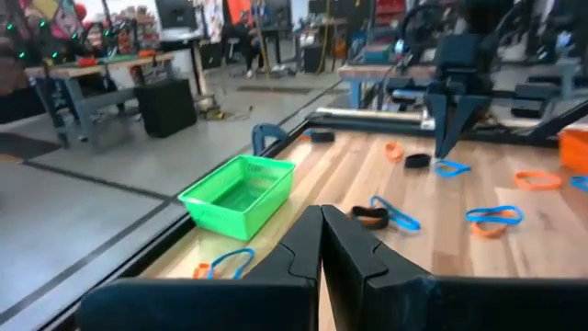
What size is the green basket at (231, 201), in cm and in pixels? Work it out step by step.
Physical size ≈ 16.9 cm
Edges: (199, 227), (292, 162)
Size in pixels = √((292 − 199)² + (227 − 162)²) = 113 px
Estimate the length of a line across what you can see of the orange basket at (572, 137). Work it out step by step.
Physical size ≈ 7.2 cm
Edges: (573, 130), (573, 170)
Size in pixels = 170 − 130 = 40 px
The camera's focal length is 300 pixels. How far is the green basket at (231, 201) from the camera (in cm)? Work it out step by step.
Depth = focal length × physical size ÷ size in pixels = 300 × 16.9 ÷ 113 = 44.9 cm
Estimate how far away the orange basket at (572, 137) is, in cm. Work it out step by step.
Depth = focal length × physical size ÷ size in pixels = 300 × 7.2 ÷ 40 = 54.0 cm
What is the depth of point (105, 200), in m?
2.19
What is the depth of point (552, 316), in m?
0.04
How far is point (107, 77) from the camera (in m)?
3.04
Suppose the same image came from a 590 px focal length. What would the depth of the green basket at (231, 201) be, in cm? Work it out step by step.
Depth = focal length × physical size ÷ size in pixels = 590 × 16.9 ÷ 113 = 88.2 cm
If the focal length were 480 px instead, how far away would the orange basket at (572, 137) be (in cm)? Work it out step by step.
Depth = focal length × physical size ÷ size in pixels = 480 × 7.2 ÷ 40 = 86.4 cm
